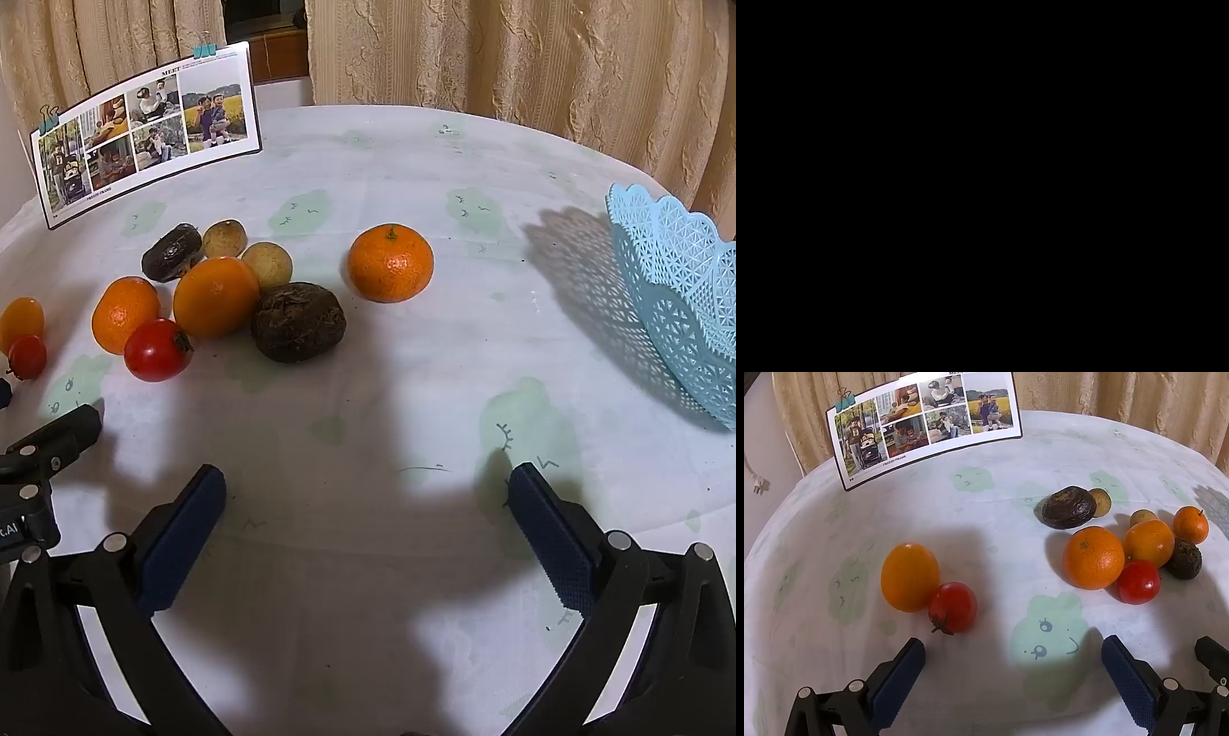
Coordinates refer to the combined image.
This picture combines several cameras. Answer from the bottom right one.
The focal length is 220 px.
* **the red tomato near [952, 608] physical width (centimetres):** 2.6
* **the red tomato near [952, 608] or the white tablecloth near [980, 521] in front:** red tomato
* **lens-to-photo card near [923, 422] distance (centimetres):** 23.3
* **farther from viewpoint the mandarin near [1190, 524] vs the orange-yellow fruit near [909, 577]:** mandarin
